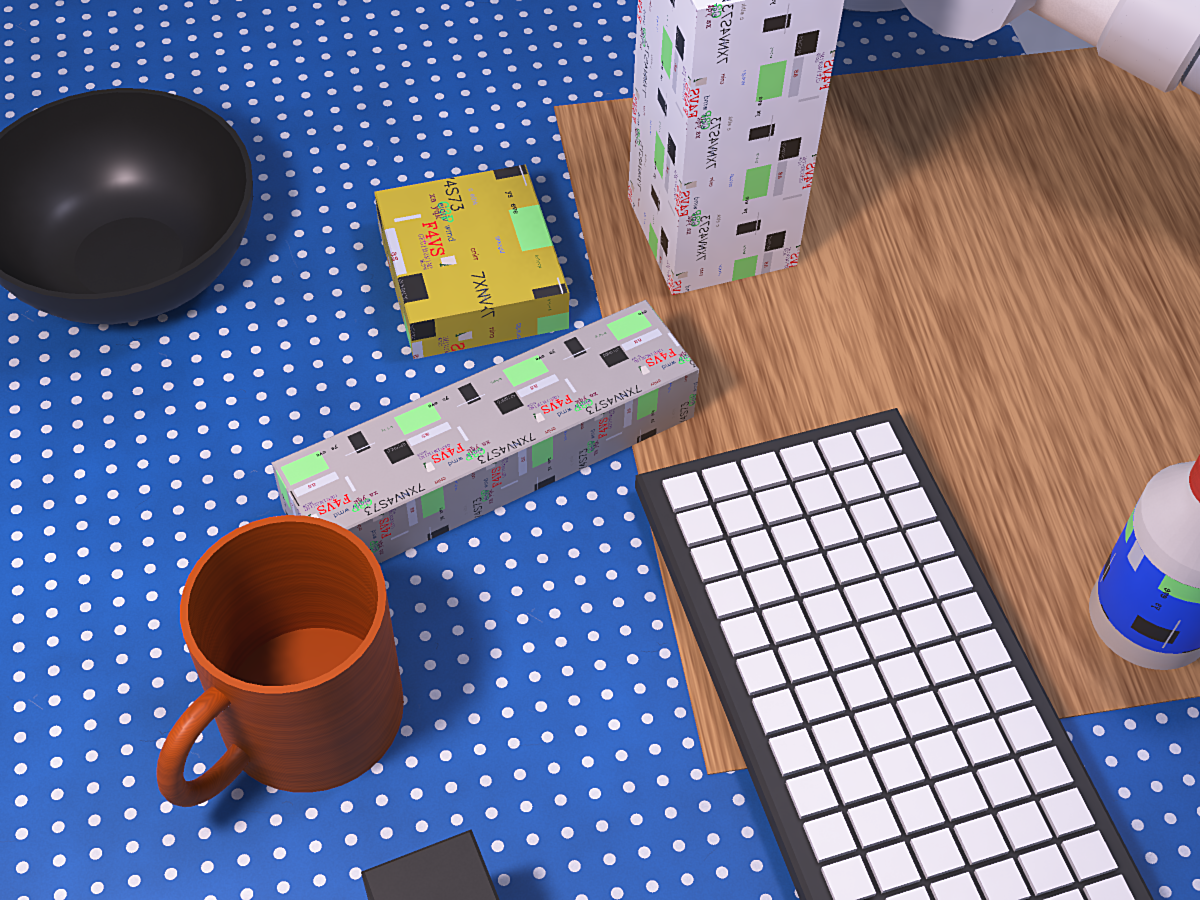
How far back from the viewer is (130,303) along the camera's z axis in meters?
0.772

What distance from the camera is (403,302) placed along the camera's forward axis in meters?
0.802

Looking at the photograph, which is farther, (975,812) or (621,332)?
(621,332)

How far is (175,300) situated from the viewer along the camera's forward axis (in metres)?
0.788

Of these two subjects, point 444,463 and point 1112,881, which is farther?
point 444,463

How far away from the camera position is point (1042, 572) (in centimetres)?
75.3

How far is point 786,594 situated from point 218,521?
25.8cm

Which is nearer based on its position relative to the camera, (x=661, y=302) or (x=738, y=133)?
(x=738, y=133)

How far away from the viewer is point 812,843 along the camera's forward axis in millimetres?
660

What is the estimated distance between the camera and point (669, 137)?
30.53 inches

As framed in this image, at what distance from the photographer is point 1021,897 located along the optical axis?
0.649m

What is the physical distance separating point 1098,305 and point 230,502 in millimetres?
438

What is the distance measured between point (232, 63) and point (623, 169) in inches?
9.07

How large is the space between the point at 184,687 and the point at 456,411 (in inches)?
6.59

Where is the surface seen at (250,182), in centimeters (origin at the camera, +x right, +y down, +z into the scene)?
(-16.8, -12.9, 80.7)

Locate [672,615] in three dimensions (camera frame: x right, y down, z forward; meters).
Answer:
(0.032, 0.073, 0.736)

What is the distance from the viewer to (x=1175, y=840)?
0.683m
